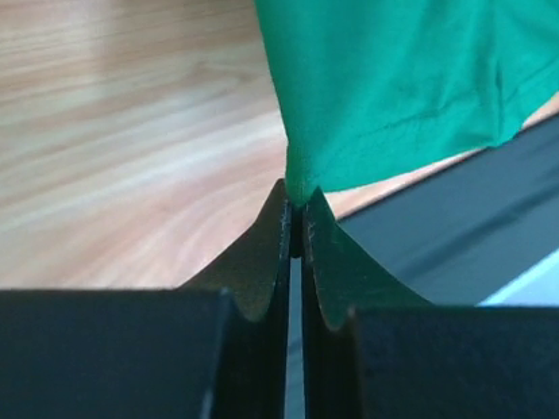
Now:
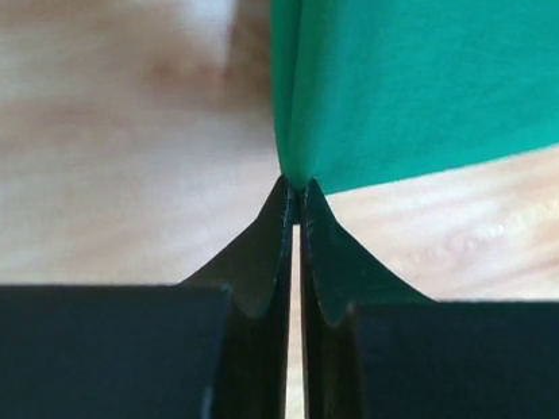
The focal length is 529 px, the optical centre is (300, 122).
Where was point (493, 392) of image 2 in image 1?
on the gripper
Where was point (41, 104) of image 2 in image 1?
out of view
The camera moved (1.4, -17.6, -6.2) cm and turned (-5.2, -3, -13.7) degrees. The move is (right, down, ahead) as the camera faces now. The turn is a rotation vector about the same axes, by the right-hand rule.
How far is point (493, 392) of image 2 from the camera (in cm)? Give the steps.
Same point in image 1: it moves with the camera, so can't triangulate
Estimated depth ~ 2.9 cm
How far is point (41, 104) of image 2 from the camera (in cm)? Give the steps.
Same point in image 1: out of view, so can't triangulate
Estimated depth ~ 12.5 cm
